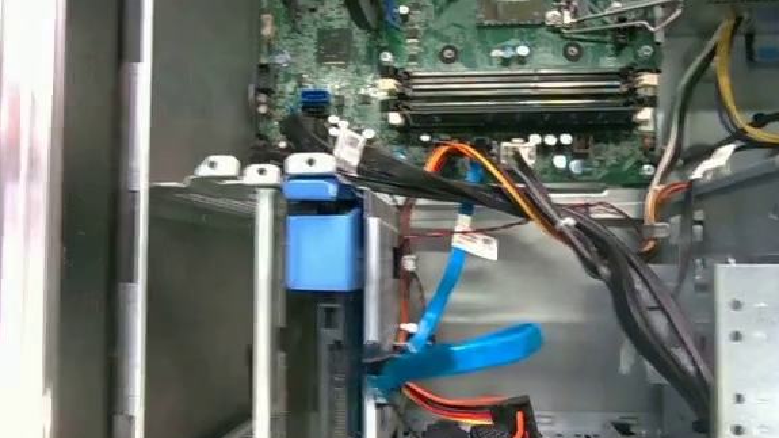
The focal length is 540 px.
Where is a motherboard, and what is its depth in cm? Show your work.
Pixel: (500, 31)
Endpoints: (262, 27), (657, 50)
Apparent size = √((657 - 262)² + (50 - 27)²) = 396 px
True size ≈ 24.3 cm
Depth = focal length · true size / apparent size = 540 · 24.3 / 396 = 33.1 cm
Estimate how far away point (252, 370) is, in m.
0.33
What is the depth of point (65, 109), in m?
0.18
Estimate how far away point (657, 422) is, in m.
0.32
